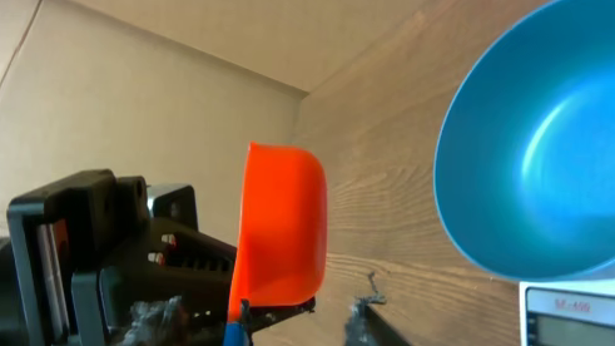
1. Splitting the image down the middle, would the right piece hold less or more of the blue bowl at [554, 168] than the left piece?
more
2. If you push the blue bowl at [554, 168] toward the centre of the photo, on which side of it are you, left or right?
right
